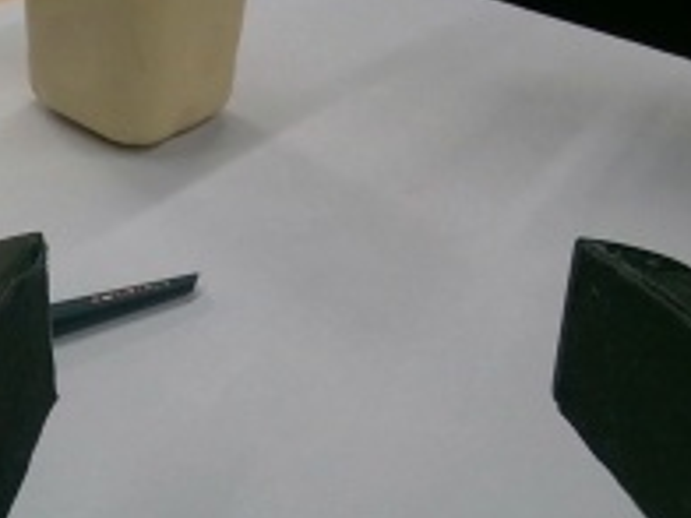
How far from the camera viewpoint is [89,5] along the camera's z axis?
0.317 metres

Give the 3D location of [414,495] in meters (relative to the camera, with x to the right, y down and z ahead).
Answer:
(0.020, 0.073, 0.240)

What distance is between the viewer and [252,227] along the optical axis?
332 mm

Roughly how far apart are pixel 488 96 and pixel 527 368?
0.234 m

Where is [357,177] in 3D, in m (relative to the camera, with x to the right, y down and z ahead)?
(0.004, -0.039, 0.381)

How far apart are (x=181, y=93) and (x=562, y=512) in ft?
0.775

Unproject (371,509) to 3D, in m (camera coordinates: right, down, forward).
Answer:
(0.007, 0.075, 0.232)

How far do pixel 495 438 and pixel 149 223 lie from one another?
0.161 m

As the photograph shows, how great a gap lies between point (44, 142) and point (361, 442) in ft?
0.690

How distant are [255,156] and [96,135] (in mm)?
78

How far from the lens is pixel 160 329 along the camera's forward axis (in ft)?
0.887

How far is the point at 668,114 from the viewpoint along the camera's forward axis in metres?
0.512

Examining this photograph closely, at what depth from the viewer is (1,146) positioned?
0.339 m

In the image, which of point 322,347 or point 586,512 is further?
point 322,347

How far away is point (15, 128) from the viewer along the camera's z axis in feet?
1.161

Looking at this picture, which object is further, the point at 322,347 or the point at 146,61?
the point at 146,61

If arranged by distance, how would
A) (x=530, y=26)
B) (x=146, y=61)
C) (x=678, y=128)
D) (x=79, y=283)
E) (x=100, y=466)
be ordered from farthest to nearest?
(x=530, y=26)
(x=678, y=128)
(x=146, y=61)
(x=79, y=283)
(x=100, y=466)

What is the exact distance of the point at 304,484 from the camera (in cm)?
23.3

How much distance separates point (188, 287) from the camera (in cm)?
28.5

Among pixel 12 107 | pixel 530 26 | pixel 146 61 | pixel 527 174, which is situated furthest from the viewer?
pixel 530 26

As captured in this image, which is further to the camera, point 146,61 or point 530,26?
point 530,26

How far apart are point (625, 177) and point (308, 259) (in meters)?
0.202

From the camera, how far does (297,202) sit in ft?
1.161
